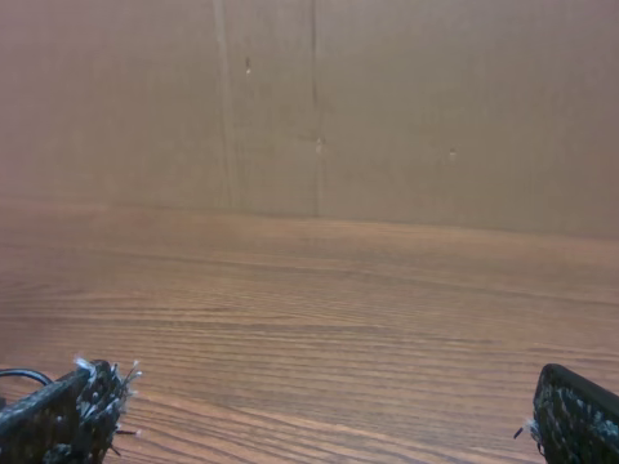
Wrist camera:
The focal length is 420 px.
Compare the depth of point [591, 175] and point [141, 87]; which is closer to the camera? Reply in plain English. Going with point [591, 175].
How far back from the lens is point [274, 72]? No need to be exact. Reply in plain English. Looks like 59 cm.
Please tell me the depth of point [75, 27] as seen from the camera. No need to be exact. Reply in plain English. It's roughly 65 cm from the lens.
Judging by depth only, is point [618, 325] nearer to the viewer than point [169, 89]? yes
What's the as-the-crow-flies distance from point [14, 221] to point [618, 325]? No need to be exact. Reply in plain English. That's roughly 85 cm.
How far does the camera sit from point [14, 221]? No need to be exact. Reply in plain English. Estimated at 70 cm.
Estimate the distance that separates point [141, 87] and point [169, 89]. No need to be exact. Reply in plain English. About 5 cm apart.
